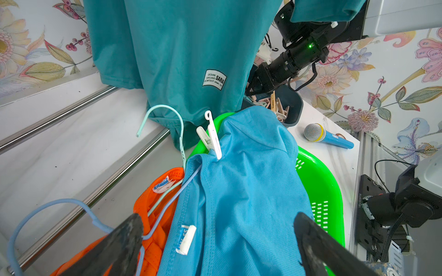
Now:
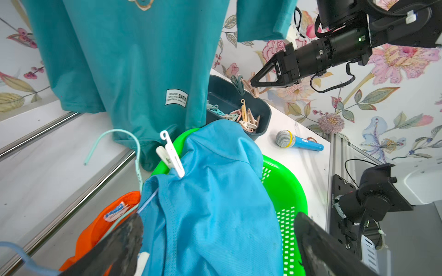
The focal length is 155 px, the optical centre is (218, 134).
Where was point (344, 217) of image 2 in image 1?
[372, 218]
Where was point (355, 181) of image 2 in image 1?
[384, 184]
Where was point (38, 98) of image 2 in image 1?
[77, 70]
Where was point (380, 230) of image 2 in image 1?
[408, 236]
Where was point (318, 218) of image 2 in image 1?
[344, 216]
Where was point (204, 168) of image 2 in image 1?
[240, 153]
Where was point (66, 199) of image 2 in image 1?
[106, 168]
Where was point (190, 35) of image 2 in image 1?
[243, 11]
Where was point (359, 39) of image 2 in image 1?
moved
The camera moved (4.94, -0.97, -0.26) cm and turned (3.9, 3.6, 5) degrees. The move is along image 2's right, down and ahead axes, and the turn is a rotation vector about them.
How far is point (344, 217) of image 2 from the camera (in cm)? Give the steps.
Match in image 1: (372, 218)
Lens distortion: small, but non-square pixels can throw off triangulation
Depth by eye ≈ 38.4 cm
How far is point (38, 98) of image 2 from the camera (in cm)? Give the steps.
Match in image 1: (77, 70)
Lens distortion: small
Without the rotation = (77, 70) rotated by (-3.9, -3.6, -5) degrees = (57, 92)
Disparity in x = 57 - 38 = 19 px
Pixels from centre = 57 - 218 = -161 px
Depth = (focal length × move right - pixels from centre × move ahead) / disparity = (155 × 4.94 - (-161) × (-0.26)) / 19 = (765.7 - 41.86) / 19 = 723.84 / 19 = 38.1 cm
